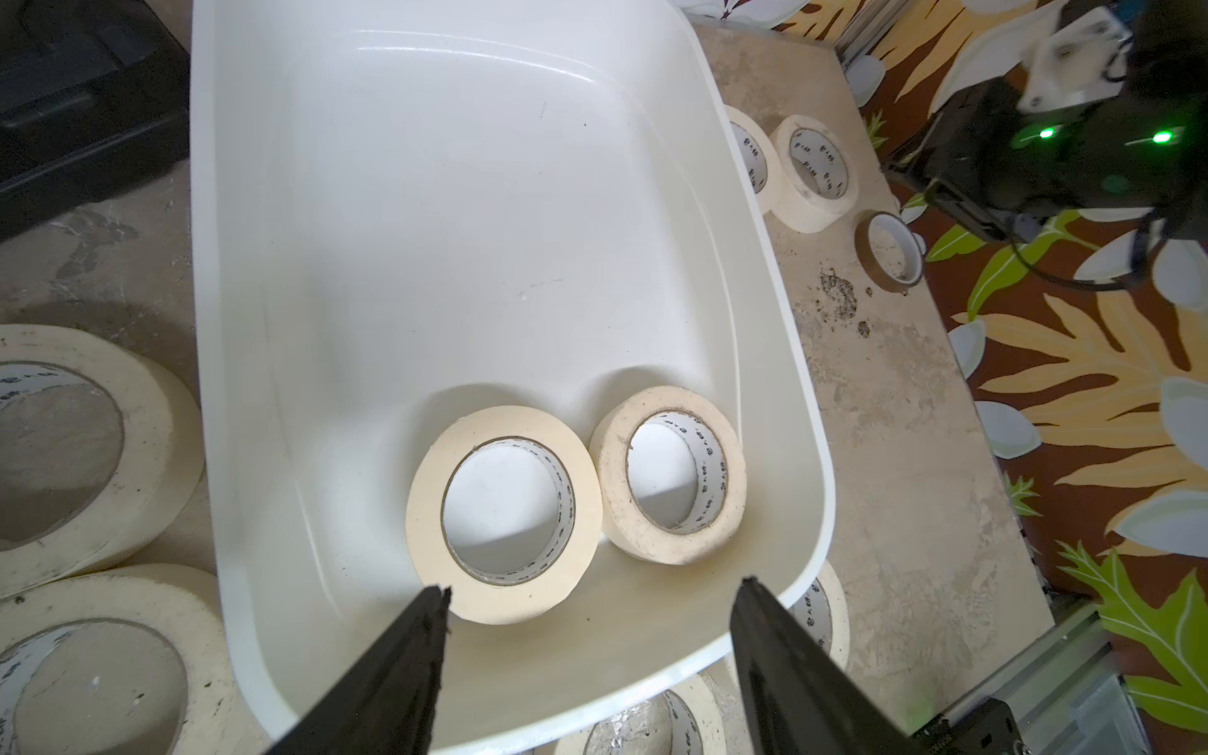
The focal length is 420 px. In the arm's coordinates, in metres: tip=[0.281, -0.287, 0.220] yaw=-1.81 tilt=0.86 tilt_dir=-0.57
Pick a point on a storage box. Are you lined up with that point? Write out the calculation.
Storage box: at (457, 196)
Where the gripper would land if it went straight down: (490, 555)
Error right in the image ≈ -0.046 m
Error up in the image ≈ 0.246 m
Image right, in the arm's axes = (cos(yaw), sin(yaw)) = (cos(-1.81), sin(-1.81)) = (-0.237, -0.972)
Image up, in the arm's axes = (-sin(yaw), cos(yaw)) = (0.972, -0.237)
Move = error right · image right + error up · image up = -0.046 · (-0.237, -0.972) + 0.246 · (0.972, -0.237) = (0.250, -0.014) m
Target = tip + move = (0.281, -0.287) + (0.250, -0.014) = (0.531, -0.301) m
Distance to move = √(0.250² + (-0.014)²) = 0.250 m
Lined up (within 0.02 m)? 0.250 ≥ 0.02, so no
